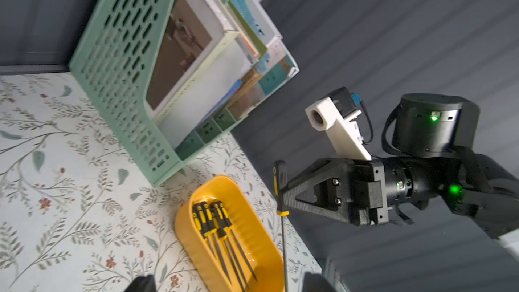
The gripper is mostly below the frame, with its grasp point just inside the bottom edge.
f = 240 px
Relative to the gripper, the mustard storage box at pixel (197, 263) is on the left.
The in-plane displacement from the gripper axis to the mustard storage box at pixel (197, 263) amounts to 5 centimeters left and 26 centimeters down.
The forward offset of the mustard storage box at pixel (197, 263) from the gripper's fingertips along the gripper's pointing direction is 22 centimeters.
